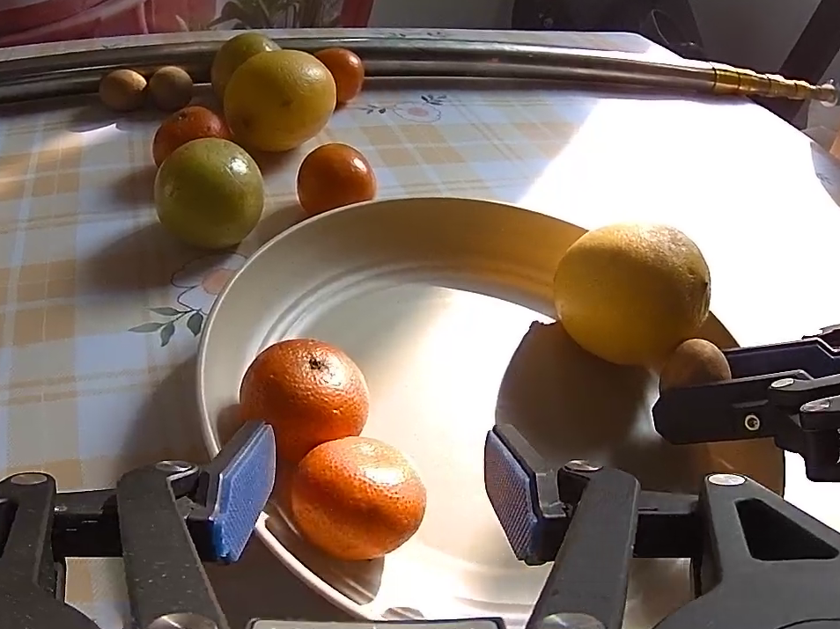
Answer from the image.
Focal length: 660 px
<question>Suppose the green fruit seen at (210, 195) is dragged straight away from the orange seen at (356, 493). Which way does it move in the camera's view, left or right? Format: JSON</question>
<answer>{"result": "left"}</answer>
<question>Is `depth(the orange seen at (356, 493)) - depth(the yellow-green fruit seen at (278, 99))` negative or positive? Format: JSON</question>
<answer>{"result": "negative"}</answer>
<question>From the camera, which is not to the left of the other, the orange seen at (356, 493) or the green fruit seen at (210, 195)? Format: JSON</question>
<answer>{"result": "the orange"}</answer>
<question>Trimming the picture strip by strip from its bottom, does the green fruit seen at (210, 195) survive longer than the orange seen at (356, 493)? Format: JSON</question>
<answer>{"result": "yes"}</answer>
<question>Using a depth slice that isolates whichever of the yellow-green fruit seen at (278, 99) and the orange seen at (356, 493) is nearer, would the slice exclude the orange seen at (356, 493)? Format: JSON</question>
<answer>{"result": "no"}</answer>
